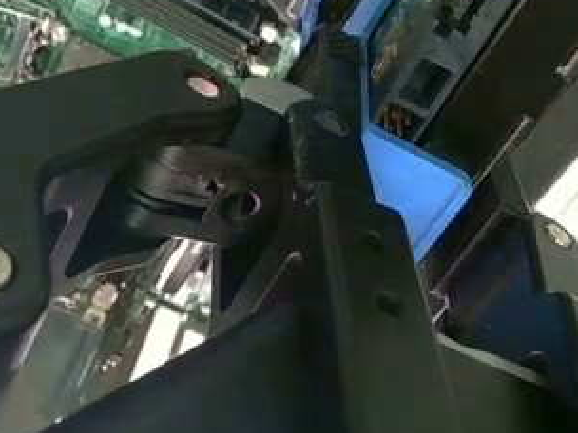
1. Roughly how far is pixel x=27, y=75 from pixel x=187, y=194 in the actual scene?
342 millimetres
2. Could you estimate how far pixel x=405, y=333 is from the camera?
78 millimetres
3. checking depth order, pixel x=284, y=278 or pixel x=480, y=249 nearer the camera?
Pixel x=284, y=278
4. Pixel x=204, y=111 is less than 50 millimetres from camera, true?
No
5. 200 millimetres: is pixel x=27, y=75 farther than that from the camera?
Yes
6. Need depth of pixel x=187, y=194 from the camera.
105 millimetres
